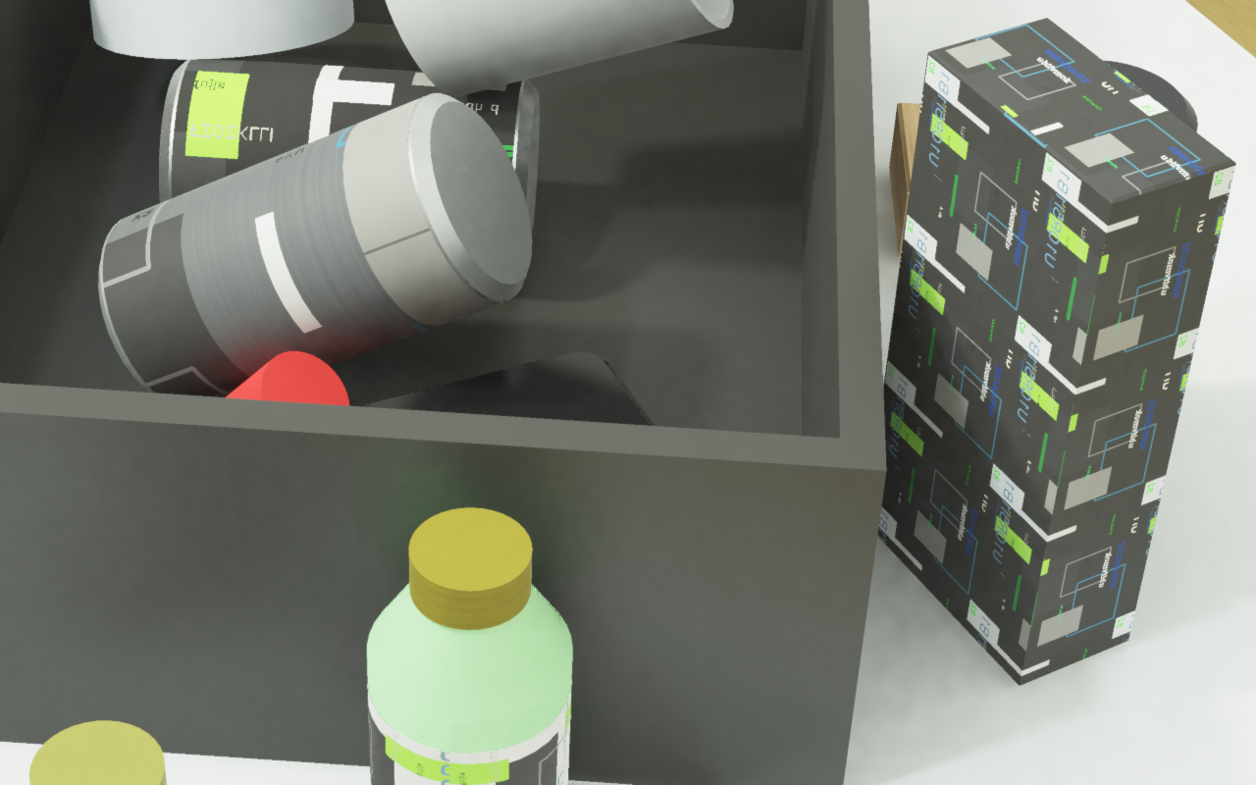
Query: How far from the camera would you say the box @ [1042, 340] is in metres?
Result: 0.701 metres
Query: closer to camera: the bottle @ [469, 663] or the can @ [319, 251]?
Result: the bottle
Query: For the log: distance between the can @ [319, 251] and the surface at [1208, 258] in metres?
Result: 0.258 metres
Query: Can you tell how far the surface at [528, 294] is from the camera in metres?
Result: 0.897 metres
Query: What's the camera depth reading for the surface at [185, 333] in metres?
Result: 0.796 metres
